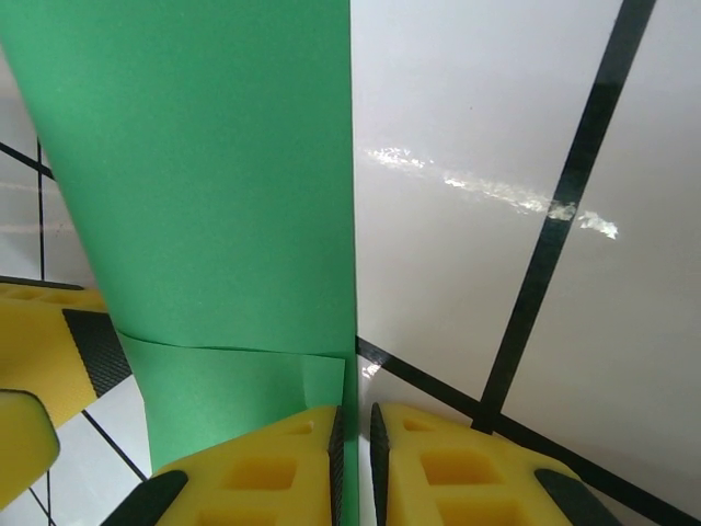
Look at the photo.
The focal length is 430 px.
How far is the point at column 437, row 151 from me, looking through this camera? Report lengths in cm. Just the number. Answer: 7.8
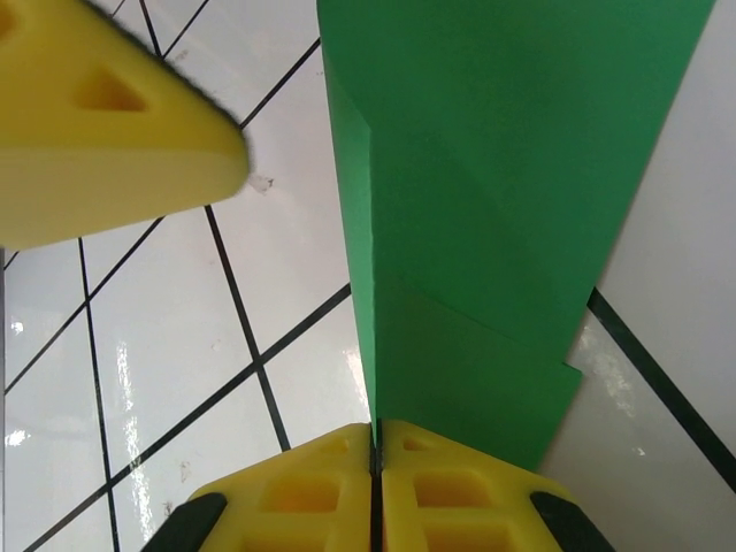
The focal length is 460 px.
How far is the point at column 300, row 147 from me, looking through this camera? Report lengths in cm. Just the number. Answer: 17.4
